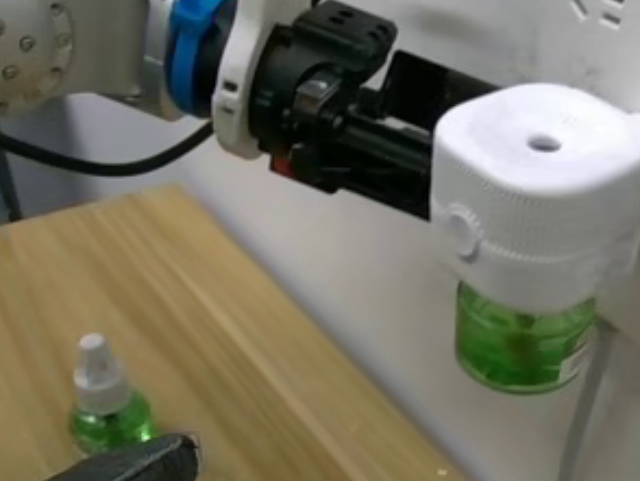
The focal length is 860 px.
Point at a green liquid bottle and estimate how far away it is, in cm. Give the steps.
Location: (514, 351)
Edge pixels: (458, 334), (586, 351)
Apparent size = √((586 - 458)² + (351 - 334)²) = 129 px
Real size ≈ 4.2 cm
Depth = focal length × real size / apparent size = 860 × 4.2 / 129 = 28.0 cm
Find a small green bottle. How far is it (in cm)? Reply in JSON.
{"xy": [112, 416], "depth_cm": 46.9}
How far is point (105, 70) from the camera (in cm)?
31.1
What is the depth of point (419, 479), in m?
0.48
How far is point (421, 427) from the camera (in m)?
0.52
